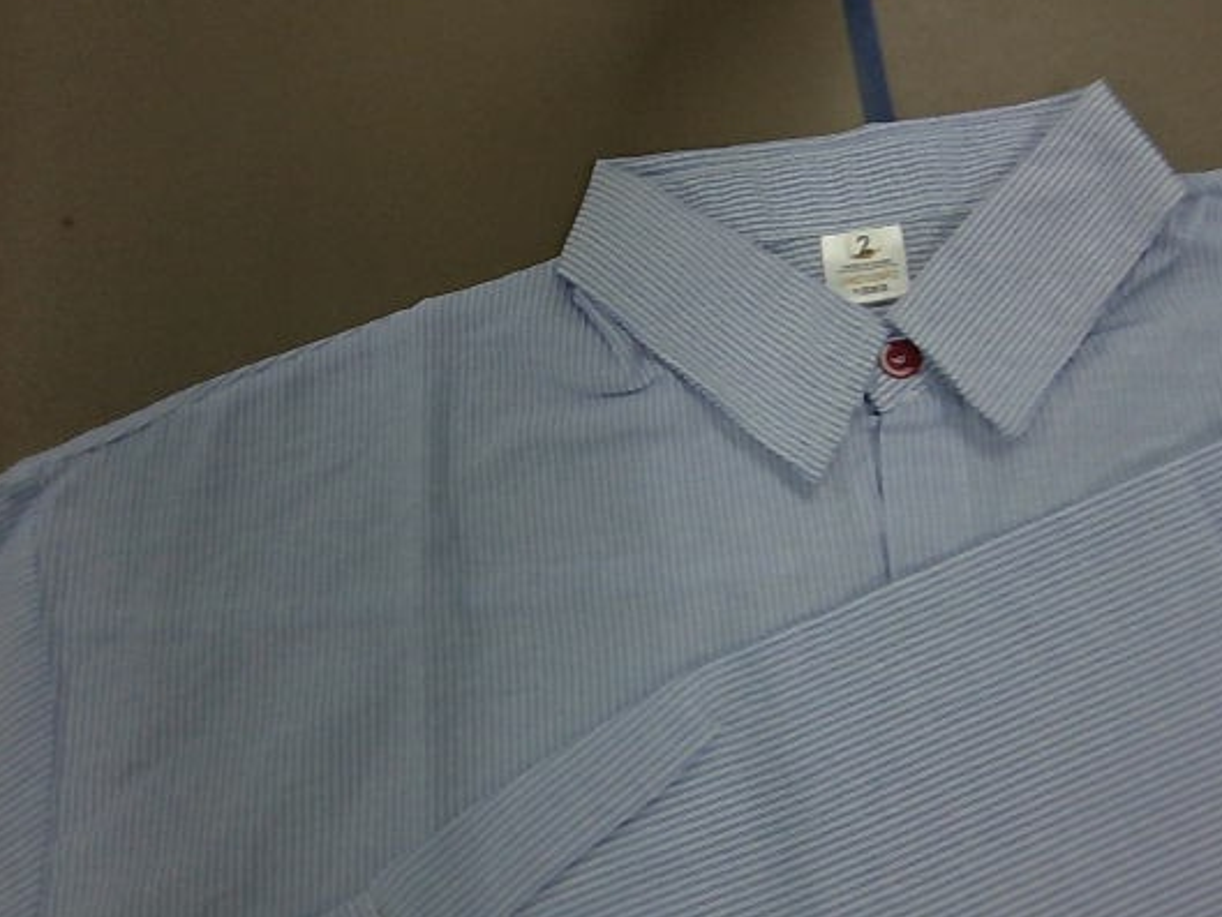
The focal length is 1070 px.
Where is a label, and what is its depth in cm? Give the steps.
Pixel: (865, 269)
Edge pixels: (826, 271), (903, 260)
Span in pixels = √((903 - 826)² + (271 - 260)²) = 78 px
Physical span ≈ 2.5 cm
Depth = focal length · physical span / span in pixels = 1070 · 2.5 / 78 = 34.3 cm
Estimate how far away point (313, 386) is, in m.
0.335
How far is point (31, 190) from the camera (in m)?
0.364
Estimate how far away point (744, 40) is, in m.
0.366
